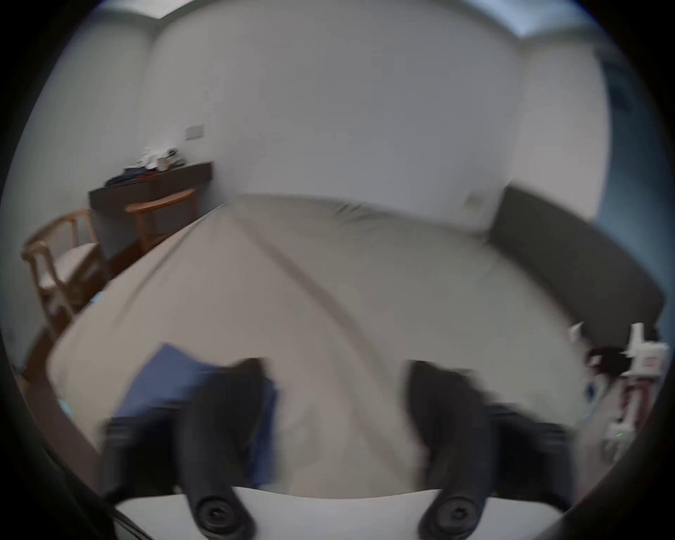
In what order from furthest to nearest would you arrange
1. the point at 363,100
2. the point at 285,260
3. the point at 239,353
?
1. the point at 363,100
2. the point at 285,260
3. the point at 239,353

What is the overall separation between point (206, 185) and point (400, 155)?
57.33 inches

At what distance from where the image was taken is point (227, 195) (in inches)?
51.53

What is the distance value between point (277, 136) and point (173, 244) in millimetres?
979

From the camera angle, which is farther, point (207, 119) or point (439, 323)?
point (207, 119)

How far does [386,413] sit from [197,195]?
1.802m

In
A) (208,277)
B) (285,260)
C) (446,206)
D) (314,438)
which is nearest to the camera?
(314,438)

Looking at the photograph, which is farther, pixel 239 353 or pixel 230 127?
pixel 230 127

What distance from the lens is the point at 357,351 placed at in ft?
1.295

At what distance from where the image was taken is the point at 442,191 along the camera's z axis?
1280mm

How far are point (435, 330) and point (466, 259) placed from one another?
0.722 meters

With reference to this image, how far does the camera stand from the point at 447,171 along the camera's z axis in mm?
1198

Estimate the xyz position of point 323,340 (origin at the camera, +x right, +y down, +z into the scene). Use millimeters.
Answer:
(-30, 146, 402)

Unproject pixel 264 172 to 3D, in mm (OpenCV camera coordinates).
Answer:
(-515, -693, 1232)

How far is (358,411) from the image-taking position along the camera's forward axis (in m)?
0.283

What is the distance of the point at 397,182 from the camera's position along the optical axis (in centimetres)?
126.8

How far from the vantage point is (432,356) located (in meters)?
0.409

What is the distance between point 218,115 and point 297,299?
148.6 centimetres

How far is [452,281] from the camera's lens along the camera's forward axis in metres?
0.737

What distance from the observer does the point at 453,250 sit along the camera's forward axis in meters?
1.060

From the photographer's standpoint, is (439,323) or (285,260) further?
(285,260)

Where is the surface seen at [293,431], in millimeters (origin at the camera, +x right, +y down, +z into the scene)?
(-67, 243, 236)

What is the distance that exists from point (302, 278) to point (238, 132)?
4.107 ft
